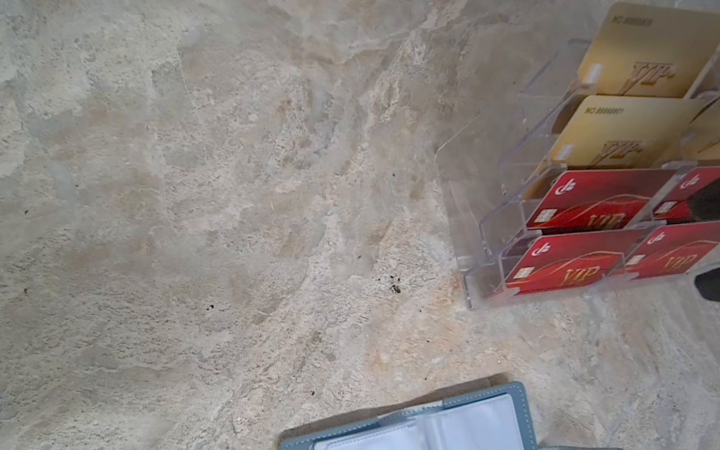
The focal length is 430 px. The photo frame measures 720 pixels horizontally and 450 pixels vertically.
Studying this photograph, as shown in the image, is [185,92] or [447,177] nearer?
[185,92]

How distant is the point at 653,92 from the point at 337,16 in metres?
0.187

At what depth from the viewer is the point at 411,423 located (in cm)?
23.3

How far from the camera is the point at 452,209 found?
0.309 meters

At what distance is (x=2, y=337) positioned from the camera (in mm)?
164

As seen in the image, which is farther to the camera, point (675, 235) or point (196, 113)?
point (675, 235)

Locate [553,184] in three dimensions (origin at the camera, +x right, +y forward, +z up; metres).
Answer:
(0.097, 0.256, 0.017)

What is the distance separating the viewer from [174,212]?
0.222 metres

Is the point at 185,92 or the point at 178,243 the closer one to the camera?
the point at 178,243

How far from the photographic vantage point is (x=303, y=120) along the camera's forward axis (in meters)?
0.279

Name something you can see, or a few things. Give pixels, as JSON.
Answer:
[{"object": "clear rack", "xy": [483, 264]}]

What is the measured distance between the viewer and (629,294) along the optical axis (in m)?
0.359

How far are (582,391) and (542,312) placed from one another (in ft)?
0.183

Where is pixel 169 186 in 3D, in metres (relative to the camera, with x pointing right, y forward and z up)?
(-0.106, 0.225, 0.020)

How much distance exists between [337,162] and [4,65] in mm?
191

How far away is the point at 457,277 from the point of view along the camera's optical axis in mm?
293

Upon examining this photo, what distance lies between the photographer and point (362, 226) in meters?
0.273

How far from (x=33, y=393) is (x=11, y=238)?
0.237 feet
